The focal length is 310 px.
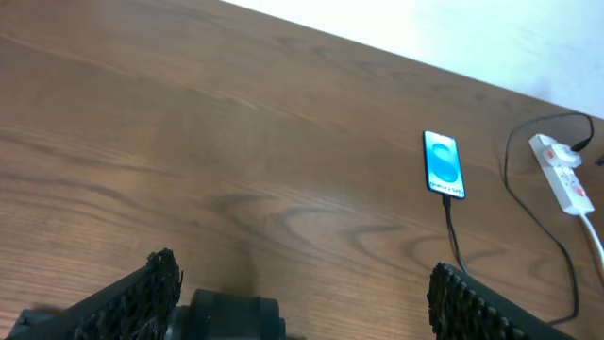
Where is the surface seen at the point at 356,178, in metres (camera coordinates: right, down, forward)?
(0.090, 0.013, 0.538)

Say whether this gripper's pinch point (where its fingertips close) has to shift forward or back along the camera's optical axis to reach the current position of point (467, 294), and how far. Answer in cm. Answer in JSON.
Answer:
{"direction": "back", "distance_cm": 2.1}

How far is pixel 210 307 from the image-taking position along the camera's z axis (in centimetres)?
22.5

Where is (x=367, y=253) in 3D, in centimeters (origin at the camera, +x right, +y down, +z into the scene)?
(9.4, 12.4, 45.8)

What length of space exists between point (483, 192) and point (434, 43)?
16.79 inches

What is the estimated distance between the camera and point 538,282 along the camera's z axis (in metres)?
0.500

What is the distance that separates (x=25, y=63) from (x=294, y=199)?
50.2 centimetres

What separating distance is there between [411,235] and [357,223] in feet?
0.310

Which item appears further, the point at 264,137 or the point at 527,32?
the point at 527,32

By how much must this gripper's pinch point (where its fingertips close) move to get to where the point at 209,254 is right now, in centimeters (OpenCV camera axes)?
(-12.3, 7.6, 30.6)

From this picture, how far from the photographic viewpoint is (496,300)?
0.068 metres

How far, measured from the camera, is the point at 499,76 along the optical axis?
2.797 ft

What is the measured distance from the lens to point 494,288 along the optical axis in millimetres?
474

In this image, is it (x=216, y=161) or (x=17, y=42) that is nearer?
(x=216, y=161)

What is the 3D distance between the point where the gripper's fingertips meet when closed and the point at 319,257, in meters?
0.352

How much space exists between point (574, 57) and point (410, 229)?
0.717m

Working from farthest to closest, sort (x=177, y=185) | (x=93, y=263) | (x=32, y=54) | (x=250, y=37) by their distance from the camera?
(x=250, y=37)
(x=32, y=54)
(x=177, y=185)
(x=93, y=263)

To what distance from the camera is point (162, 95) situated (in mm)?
538

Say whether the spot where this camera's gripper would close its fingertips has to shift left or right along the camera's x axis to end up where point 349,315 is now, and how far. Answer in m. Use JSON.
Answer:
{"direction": "right", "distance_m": 0.059}

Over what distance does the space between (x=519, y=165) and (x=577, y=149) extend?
0.405ft

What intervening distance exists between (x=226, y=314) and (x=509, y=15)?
0.883 m

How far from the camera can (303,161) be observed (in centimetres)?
52.9

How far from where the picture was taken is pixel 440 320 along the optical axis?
0.089 m

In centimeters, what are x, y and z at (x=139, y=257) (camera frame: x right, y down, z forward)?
(-20.6, 10.8, 37.8)

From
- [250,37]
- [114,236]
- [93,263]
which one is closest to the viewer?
[93,263]

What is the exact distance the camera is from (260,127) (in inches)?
21.74

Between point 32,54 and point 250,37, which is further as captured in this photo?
point 250,37
